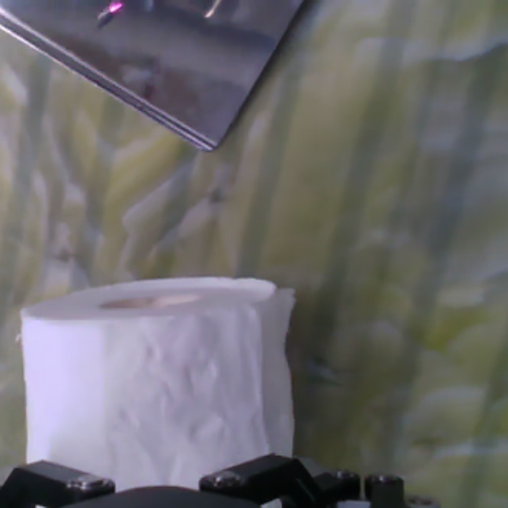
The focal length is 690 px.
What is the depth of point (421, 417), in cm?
31.3
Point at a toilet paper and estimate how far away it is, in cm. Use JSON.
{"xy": [159, 379], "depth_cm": 23.8}
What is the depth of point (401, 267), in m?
0.31
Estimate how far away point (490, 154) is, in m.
0.30
